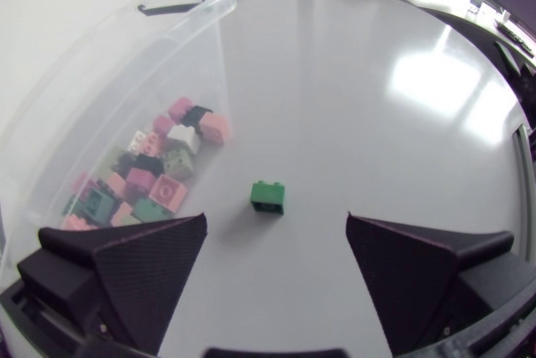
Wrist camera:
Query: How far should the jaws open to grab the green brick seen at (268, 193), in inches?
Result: I'd put it at 1.2 in.
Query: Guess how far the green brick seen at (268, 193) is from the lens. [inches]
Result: It's about 8.3 in away.
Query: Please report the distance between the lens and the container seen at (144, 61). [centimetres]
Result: The depth is 10.5 cm.
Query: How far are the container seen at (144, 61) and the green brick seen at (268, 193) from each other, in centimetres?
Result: Estimated: 15.4 cm.
